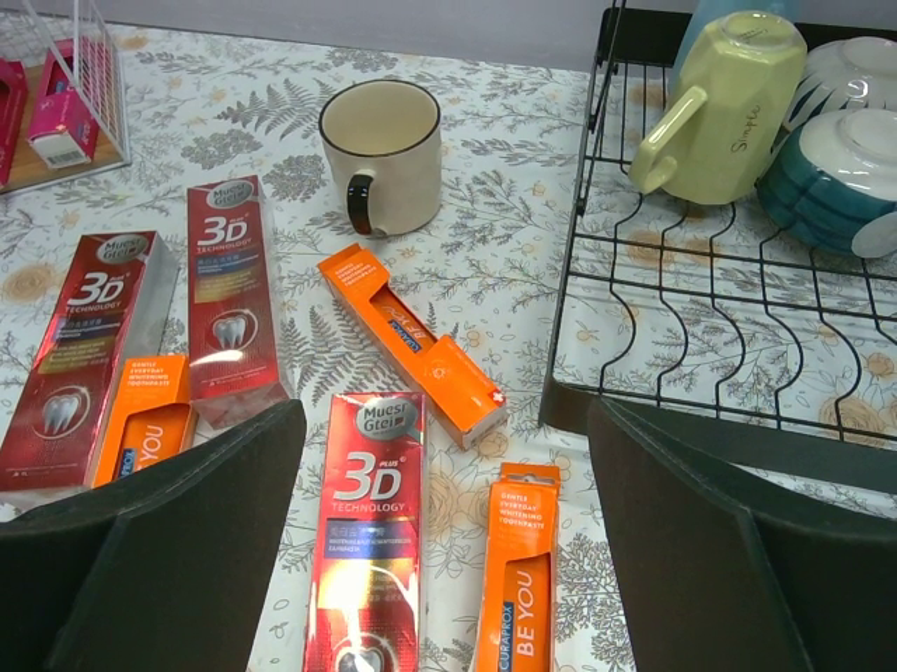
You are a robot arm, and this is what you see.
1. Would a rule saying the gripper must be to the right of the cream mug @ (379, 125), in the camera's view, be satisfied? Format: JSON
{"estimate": "yes"}
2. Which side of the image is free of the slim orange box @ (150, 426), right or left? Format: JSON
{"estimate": "right"}
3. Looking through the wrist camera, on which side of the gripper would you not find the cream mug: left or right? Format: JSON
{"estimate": "right"}
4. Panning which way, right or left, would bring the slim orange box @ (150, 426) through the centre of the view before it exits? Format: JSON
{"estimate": "left"}
